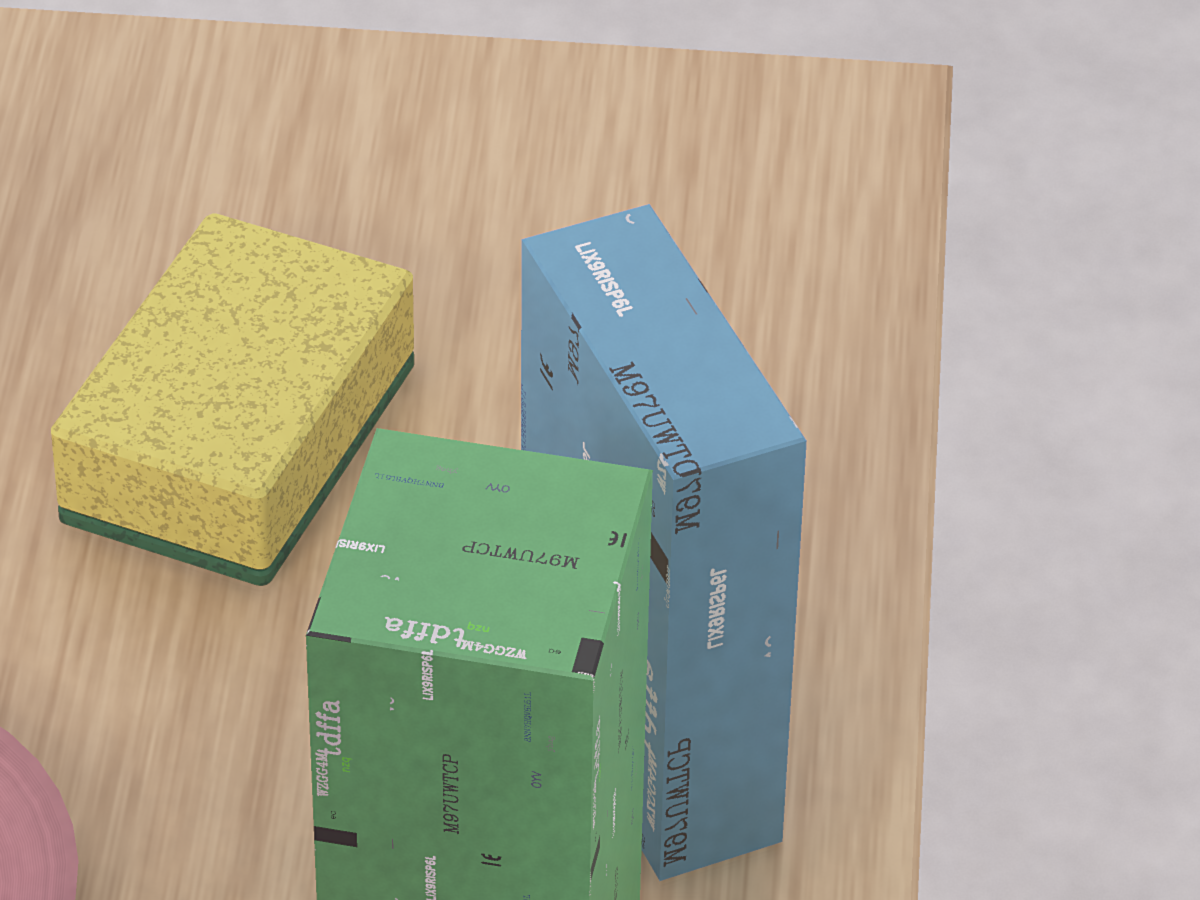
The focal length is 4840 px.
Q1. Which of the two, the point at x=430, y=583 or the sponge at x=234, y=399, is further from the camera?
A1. The sponge at x=234, y=399.

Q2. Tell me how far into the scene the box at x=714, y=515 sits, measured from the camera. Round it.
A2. 1.2 m.

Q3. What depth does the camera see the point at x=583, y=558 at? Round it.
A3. 1.2 m.

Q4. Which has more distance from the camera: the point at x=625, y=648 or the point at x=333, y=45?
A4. The point at x=333, y=45.

